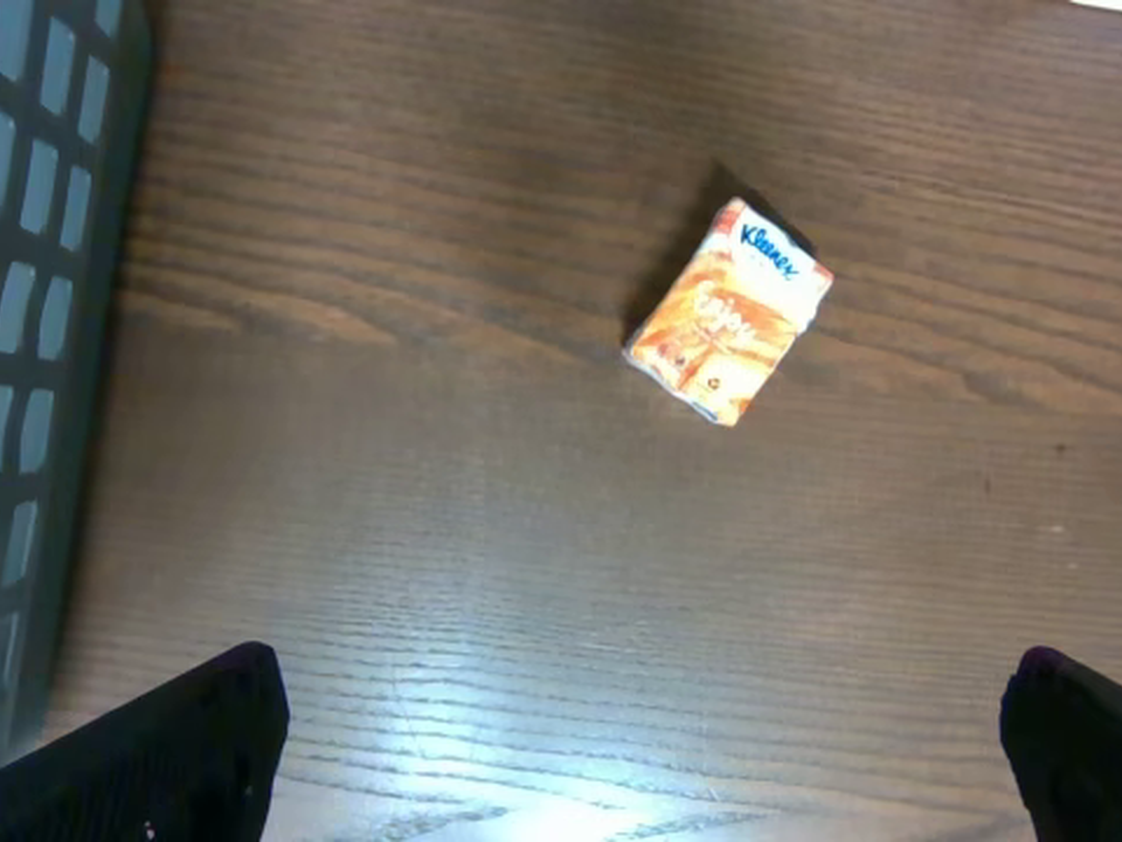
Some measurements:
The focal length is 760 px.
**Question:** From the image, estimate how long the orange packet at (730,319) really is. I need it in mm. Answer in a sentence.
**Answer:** That's around 74 mm.

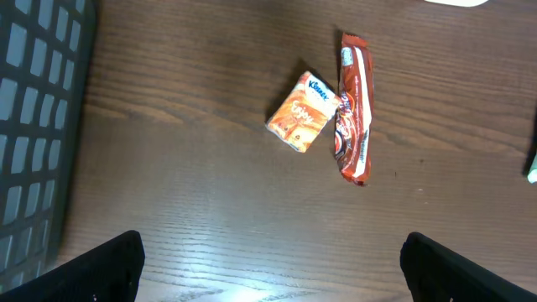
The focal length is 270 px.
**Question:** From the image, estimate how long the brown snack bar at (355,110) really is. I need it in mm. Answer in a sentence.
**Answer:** That's around 166 mm.

